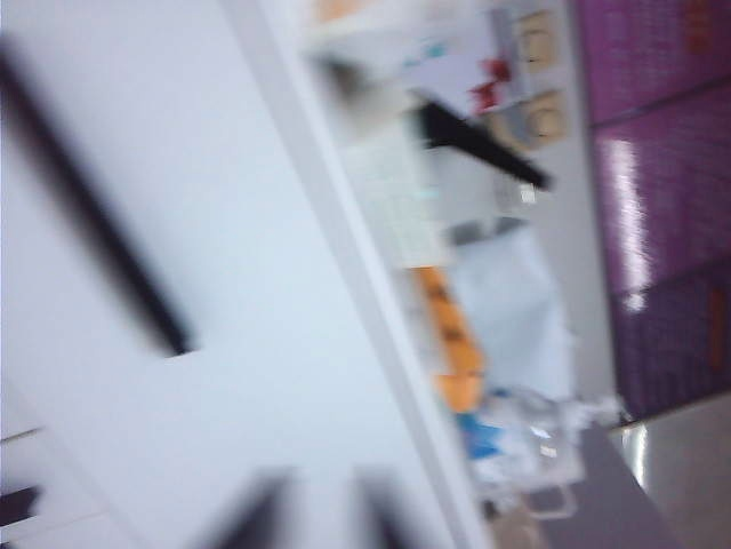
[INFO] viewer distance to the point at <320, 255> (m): 0.259
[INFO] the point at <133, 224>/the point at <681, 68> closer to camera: point at <133, 224>
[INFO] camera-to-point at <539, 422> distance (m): 0.488
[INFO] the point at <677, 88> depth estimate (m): 0.964
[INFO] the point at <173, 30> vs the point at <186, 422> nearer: point at <173, 30>
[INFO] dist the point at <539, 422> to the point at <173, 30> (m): 0.435
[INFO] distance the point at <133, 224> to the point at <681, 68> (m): 1.035
